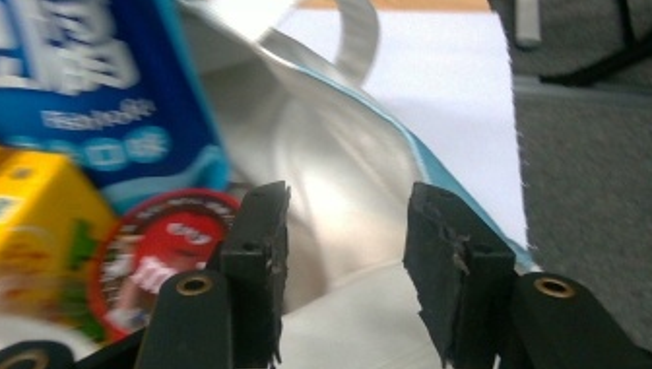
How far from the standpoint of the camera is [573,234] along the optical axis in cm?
95.5

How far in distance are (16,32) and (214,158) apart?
0.080 meters

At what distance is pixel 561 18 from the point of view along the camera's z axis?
4.666 feet

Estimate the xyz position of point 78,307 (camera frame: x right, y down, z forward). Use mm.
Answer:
(-95, 47, 155)

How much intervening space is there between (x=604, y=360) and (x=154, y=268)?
13.5 centimetres

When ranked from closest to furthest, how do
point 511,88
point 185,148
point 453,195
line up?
point 453,195 < point 185,148 < point 511,88

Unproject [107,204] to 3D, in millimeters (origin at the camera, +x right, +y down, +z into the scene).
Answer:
(-89, 8, 168)

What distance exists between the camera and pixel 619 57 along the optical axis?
44.67 inches

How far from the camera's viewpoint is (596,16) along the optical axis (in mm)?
1415

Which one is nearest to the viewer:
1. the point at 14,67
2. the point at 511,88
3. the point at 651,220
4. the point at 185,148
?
the point at 14,67

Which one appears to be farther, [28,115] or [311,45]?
[311,45]

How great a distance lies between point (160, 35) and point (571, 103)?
1.301m

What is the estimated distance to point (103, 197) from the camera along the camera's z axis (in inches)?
6.49

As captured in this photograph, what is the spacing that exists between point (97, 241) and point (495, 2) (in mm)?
1619

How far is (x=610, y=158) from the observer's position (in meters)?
1.080

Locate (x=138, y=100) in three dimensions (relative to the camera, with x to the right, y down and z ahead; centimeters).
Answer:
(-6.5, -2.9, 14.4)

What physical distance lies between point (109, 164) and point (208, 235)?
4.6 centimetres

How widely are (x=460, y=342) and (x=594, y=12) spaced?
170.2cm

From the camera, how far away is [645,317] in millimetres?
839

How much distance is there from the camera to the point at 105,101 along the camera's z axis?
0.454 ft

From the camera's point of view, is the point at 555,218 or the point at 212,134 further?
the point at 555,218

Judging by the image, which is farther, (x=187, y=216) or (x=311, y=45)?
(x=311, y=45)

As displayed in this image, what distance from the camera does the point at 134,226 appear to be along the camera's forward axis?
161mm
